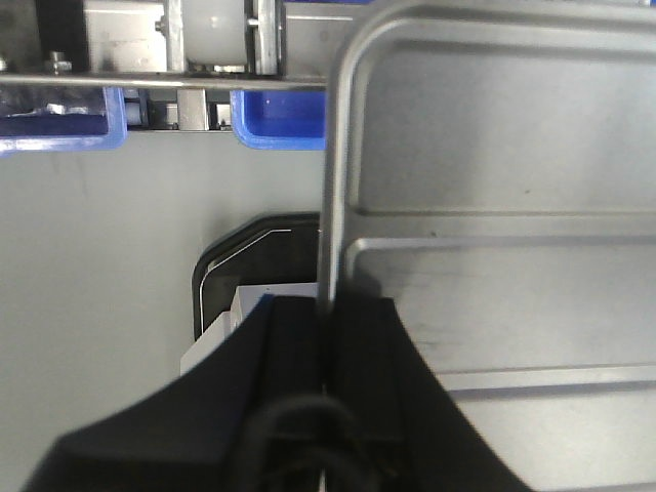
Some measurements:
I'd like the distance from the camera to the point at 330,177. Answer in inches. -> 4.5 inches.
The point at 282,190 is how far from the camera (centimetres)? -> 102.7 centimetres.
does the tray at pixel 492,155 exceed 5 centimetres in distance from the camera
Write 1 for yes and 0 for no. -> 1
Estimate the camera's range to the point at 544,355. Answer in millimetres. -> 133 millimetres.
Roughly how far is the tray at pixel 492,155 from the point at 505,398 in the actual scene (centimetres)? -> 7.3 centimetres.
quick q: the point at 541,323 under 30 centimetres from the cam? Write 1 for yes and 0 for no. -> 1
